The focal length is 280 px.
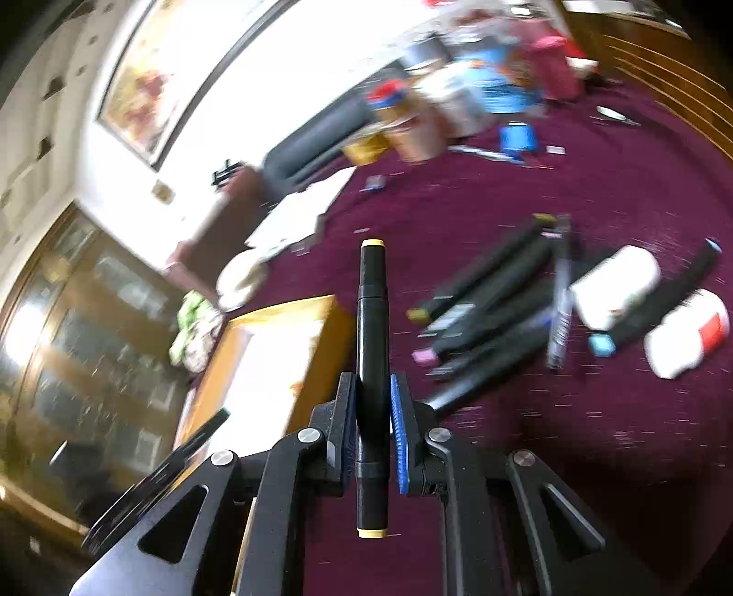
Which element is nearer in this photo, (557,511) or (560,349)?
(557,511)

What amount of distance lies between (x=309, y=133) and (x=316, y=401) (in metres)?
1.57

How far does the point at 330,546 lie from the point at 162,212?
3.03m

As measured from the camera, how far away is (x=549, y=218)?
7.77 inches

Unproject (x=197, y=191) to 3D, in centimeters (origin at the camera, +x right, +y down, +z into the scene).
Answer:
(-146.6, -102.1, 193.6)

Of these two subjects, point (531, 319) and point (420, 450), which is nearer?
point (420, 450)

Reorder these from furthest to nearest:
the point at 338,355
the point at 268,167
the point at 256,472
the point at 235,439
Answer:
the point at 268,167, the point at 235,439, the point at 338,355, the point at 256,472

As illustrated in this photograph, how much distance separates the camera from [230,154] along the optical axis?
5.440ft

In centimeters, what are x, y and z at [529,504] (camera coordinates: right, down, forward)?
(3.9, 4.7, 4.8)

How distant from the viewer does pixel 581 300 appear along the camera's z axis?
13.3cm

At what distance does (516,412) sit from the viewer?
0.493ft

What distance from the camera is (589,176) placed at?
0.623 ft

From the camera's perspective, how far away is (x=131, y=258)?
2.38m

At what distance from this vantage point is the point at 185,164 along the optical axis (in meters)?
1.71

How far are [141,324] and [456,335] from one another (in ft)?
11.13

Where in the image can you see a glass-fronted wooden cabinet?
(77, 339)

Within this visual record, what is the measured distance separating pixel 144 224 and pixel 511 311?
11.116 ft

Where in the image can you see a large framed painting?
(151,87)

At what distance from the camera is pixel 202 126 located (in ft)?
4.77
